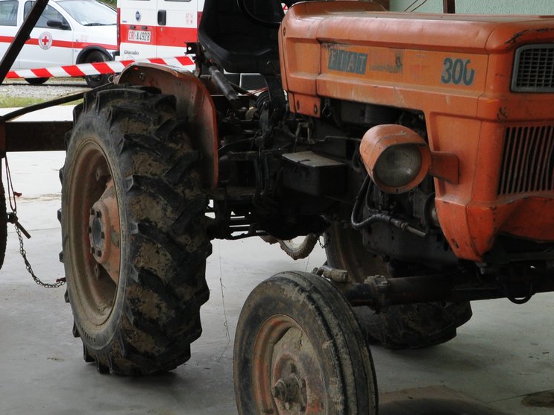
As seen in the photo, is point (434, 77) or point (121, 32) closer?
point (434, 77)

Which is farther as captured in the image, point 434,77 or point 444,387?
point 444,387

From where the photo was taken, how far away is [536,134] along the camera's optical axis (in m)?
3.55

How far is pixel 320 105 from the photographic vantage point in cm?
427

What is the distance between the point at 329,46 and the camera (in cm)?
417

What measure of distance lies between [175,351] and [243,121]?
3.10ft

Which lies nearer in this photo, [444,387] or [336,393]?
[336,393]

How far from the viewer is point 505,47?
11.2ft

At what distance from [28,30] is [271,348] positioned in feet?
7.24

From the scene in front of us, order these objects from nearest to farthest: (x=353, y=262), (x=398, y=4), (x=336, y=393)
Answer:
(x=336, y=393)
(x=353, y=262)
(x=398, y=4)

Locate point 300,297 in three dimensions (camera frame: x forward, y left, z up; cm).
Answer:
(358, -7, -25)

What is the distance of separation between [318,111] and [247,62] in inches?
35.0

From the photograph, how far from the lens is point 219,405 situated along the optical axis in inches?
179

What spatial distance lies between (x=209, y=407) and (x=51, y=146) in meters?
1.92

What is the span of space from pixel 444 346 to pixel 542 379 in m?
0.59

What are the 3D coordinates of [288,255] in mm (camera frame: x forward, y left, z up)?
(6997, -63, -263)

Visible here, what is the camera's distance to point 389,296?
12.4ft

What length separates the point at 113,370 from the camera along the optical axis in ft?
15.7

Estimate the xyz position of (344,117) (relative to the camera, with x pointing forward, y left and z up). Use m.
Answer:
(4.16, -0.23, 0.30)

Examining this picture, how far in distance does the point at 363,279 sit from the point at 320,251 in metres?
1.82

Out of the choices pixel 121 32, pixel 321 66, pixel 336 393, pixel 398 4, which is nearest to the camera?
pixel 336 393

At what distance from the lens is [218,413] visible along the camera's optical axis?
4.45 meters

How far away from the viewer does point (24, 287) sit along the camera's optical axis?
21.1 ft
